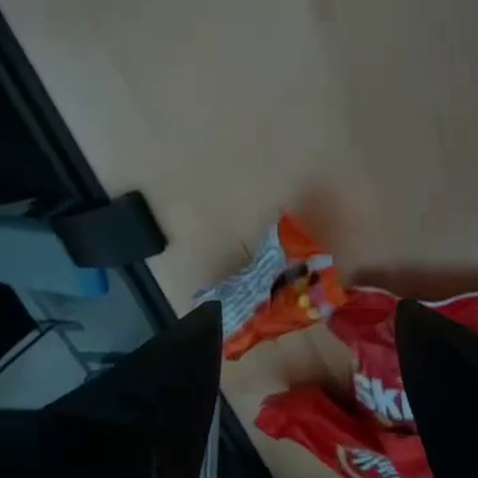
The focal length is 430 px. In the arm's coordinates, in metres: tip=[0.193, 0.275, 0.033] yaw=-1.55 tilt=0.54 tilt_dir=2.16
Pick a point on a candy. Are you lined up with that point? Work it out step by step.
Candy: pixel (278, 288)
Where the gripper would land: (330, 270)
Error right in the image ~ -0.014 m
Error up in the image ~ -0.011 m
Image right, in the arm's axes = (cos(yaw), sin(yaw)) = (cos(-1.55), sin(-1.55)) = (0.021, -1.000)
Image up, in the arm's axes = (-sin(yaw), cos(yaw)) = (1.000, 0.021)
Move = error right * image right + error up * image up = -0.014 * (0.021, -1.000) + (-0.011) * (1.000, 0.021) = (-0.011, 0.014) m
Target = tip + move = (0.193, 0.275) + (-0.011, 0.014) = (0.182, 0.289) m
Length of the move = sqrt((-0.011)**2 + 0.014**2) = 0.018 m
Lined up (within 0.02 m)? 0.018 < 0.02, so yes
